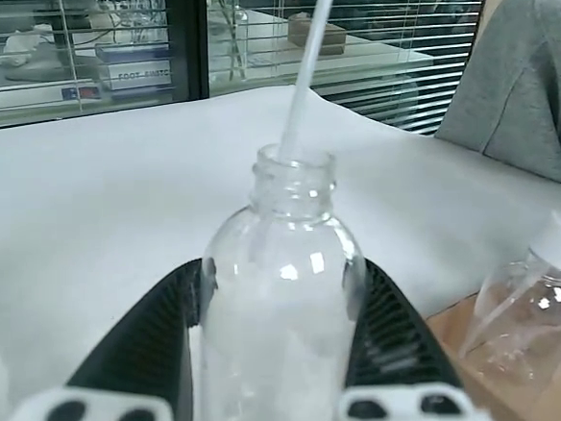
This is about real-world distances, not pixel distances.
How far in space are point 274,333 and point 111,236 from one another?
0.956 ft

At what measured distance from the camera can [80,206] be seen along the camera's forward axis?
405 mm

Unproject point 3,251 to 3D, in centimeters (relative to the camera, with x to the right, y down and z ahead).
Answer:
(-21.7, 3.2, 34.1)

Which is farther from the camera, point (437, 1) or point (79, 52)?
point (437, 1)

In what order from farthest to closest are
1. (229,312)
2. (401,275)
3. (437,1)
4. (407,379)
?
(437,1) > (401,275) > (229,312) > (407,379)

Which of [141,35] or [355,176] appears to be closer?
[355,176]

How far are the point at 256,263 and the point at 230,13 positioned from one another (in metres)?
0.66

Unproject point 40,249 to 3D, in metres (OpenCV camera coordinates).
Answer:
(-0.191, 0.031, 0.347)

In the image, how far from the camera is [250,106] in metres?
0.69

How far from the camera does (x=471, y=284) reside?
355mm

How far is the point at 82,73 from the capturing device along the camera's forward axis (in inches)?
25.55

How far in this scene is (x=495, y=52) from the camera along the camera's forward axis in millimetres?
381

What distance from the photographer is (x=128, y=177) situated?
0.46m

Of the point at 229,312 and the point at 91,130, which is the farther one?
the point at 91,130

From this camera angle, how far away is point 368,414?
76 millimetres

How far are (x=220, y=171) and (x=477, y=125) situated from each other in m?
0.28

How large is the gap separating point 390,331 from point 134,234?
12.54 inches

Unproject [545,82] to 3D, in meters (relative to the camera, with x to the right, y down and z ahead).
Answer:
(0.217, -0.105, 0.355)

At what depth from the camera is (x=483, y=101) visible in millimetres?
421

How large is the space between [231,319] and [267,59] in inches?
27.82

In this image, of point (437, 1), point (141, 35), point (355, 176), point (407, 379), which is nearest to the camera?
point (407, 379)

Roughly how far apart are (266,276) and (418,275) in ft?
0.91

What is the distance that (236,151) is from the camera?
1.763 ft
